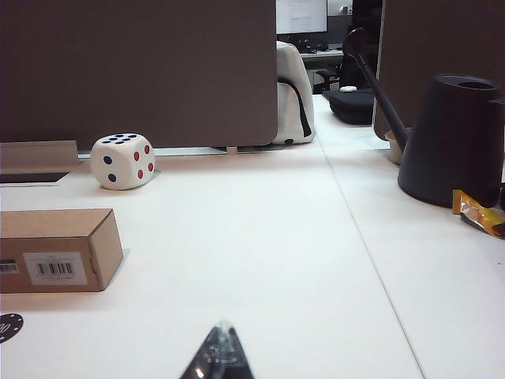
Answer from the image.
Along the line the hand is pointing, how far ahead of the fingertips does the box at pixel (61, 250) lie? 0.210 meters
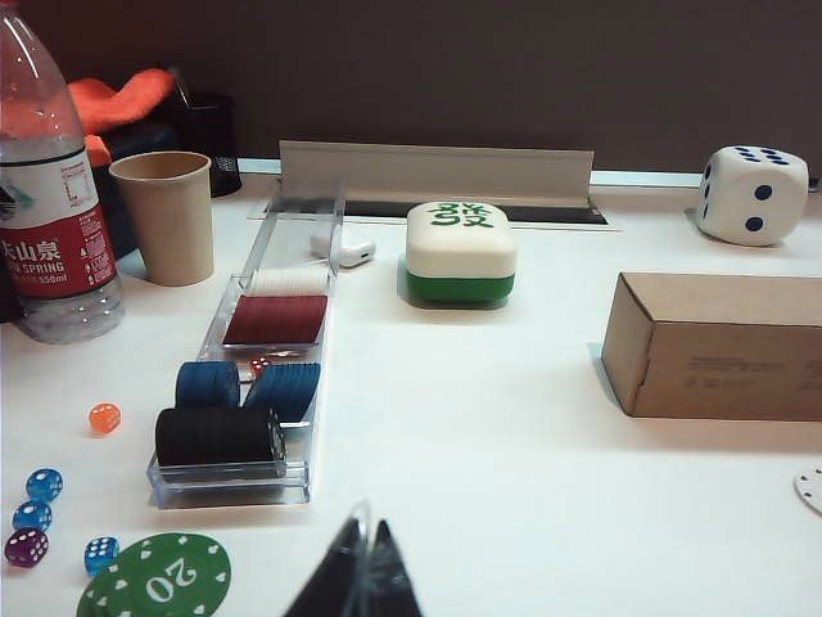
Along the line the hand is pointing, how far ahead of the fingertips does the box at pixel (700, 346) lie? 0.213 meters
